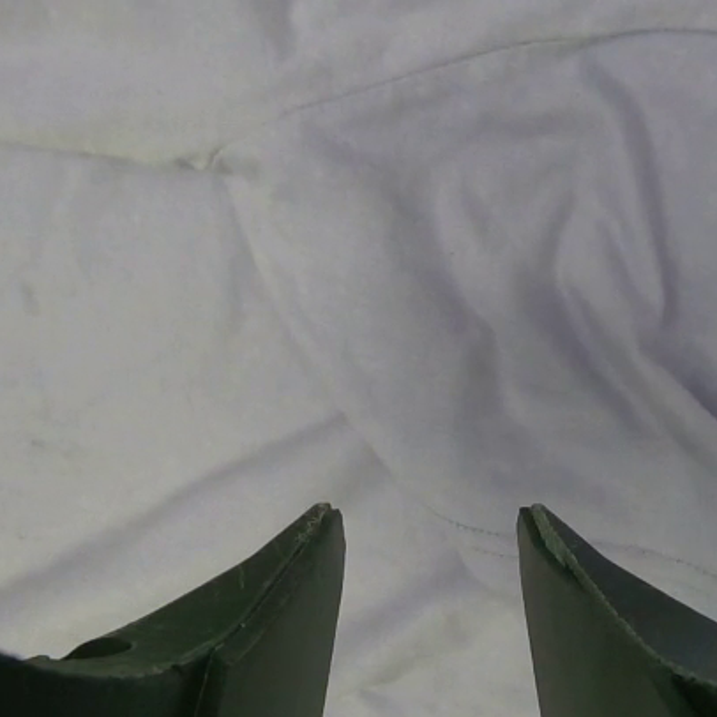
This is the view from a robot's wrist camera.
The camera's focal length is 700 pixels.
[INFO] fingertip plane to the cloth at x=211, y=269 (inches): 4
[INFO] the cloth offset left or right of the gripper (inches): left: 3
